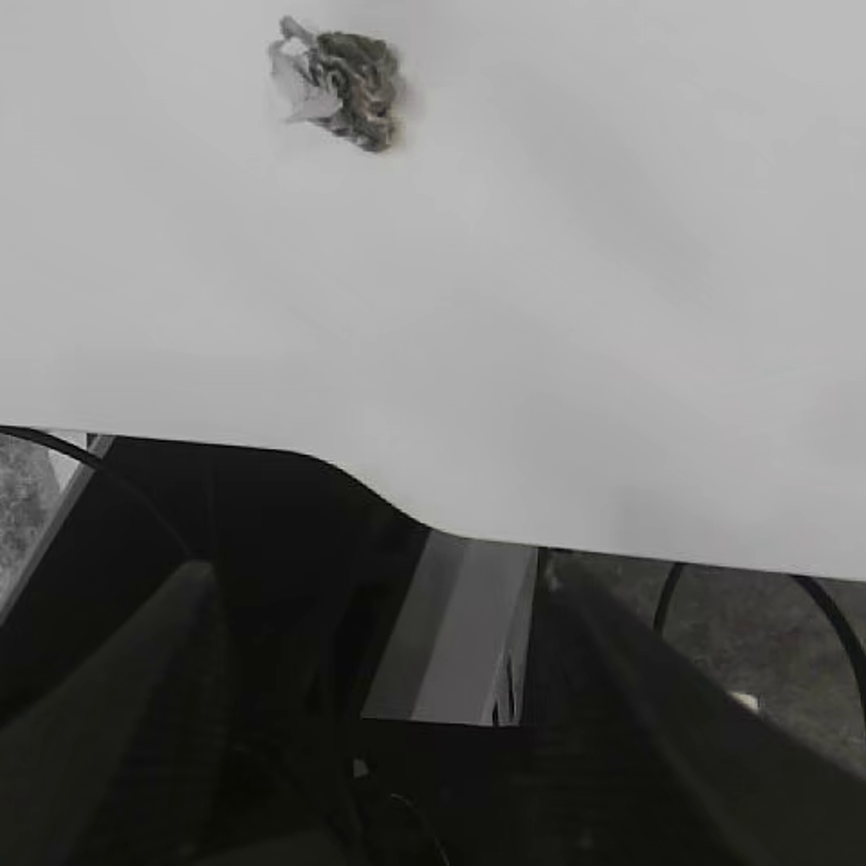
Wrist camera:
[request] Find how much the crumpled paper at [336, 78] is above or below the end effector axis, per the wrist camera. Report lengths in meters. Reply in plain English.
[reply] Moving 0.053 meters up aligns it.
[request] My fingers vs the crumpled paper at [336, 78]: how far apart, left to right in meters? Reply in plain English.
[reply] 0.006 meters to the left, more or less.
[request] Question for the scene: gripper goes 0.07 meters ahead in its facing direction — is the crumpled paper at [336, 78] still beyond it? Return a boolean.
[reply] True
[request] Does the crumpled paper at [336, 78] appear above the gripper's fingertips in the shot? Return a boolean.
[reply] True.
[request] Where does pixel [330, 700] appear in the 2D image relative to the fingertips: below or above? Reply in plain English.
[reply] In the 2D image, pixel [330, 700] is below the fingertips.
